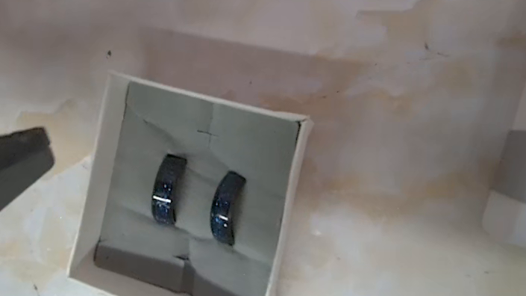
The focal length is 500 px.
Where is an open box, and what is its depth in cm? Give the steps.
Location: (99, 181)
Opposite edges: (86, 193), (286, 233)
Apparent size = √((286 − 86)² + (233 − 193)²) = 204 px
Physical size ≈ 7.9 cm
Depth = focal length × physical size / apparent size = 500 × 7.9 / 204 = 19.4 cm
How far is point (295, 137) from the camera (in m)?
0.187
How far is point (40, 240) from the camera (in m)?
0.222
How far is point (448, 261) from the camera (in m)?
0.172
